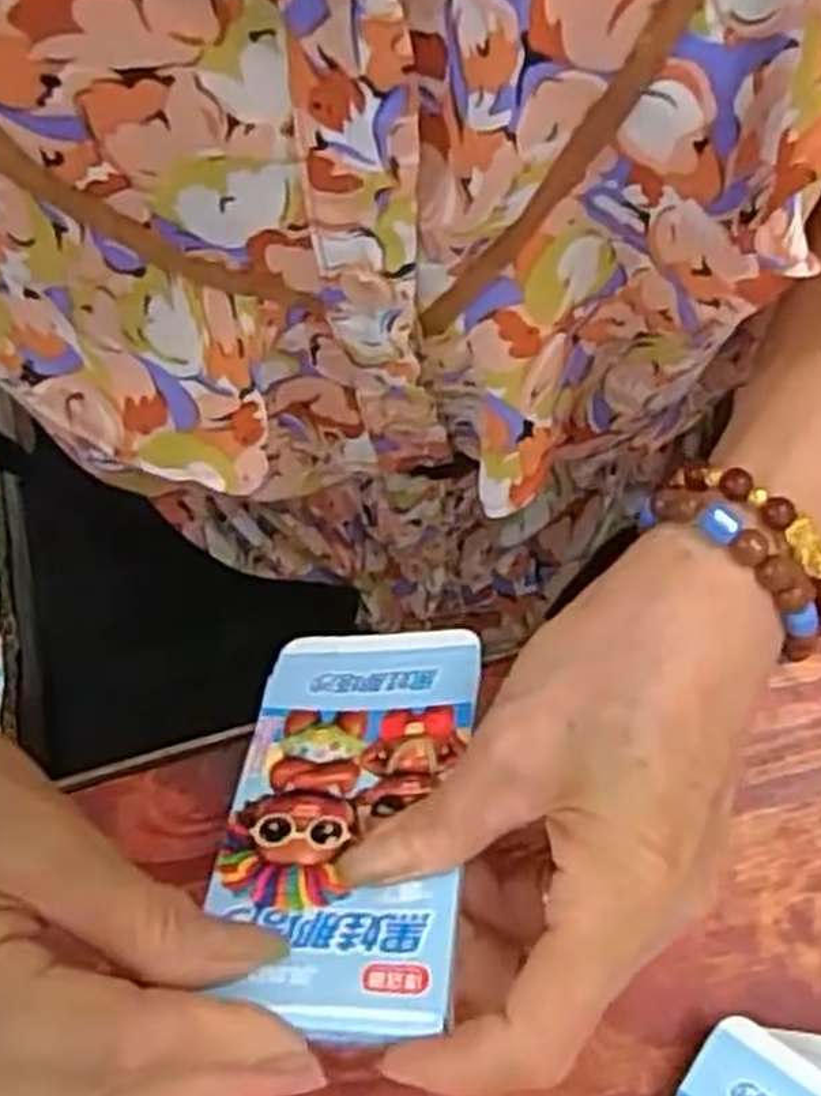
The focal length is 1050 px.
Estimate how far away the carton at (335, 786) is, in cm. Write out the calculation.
Endpoints: (369, 632), (330, 1047)
Actual size ≈ 11.4 cm
Size in pixels = √((369 - 330)² + (1047 - 632)²) = 417 px
Depth = focal length × actual size / size in pixels = 1050 × 11.4 / 417 = 28.7 cm
